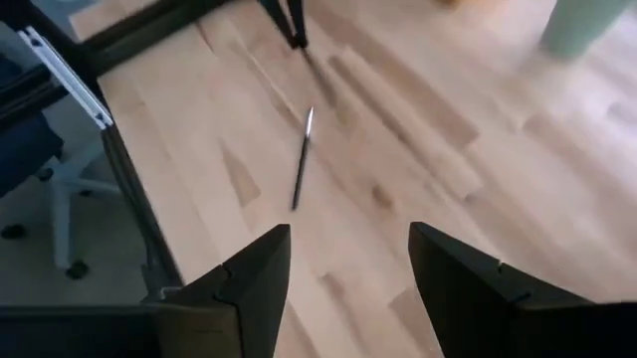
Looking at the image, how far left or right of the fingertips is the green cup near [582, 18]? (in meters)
Right by 0.289 meters
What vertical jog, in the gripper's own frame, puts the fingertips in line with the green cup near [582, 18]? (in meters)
Up by 0.101 meters
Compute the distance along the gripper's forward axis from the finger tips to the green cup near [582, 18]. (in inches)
12.4 inches
